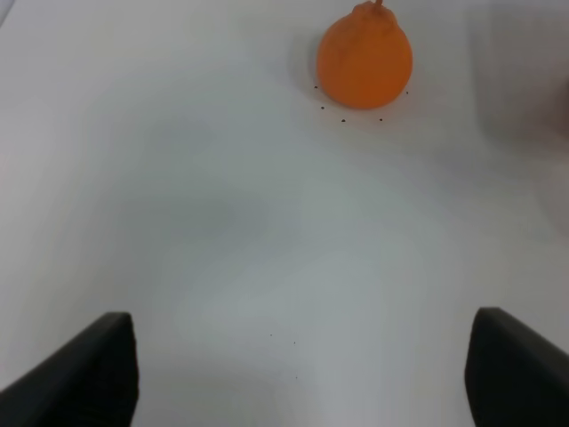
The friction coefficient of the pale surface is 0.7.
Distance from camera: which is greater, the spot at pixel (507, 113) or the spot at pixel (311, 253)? the spot at pixel (507, 113)
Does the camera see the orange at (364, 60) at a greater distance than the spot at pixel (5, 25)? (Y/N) N
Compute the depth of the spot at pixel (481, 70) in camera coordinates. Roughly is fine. around 52 centimeters
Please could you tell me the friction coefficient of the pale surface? It is 0.7.
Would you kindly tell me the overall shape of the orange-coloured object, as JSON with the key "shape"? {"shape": "round"}
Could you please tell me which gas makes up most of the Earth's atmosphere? Nitrogen makes up most of the Earth's atmosphere.
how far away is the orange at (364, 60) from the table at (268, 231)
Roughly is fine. around 16 centimeters
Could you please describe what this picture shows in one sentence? A round orange object with a small nub on top sits on a pale, smooth surface, with two dark gripper fingers at the bottom corners and part of a dark reddish-brown object at the right edge.
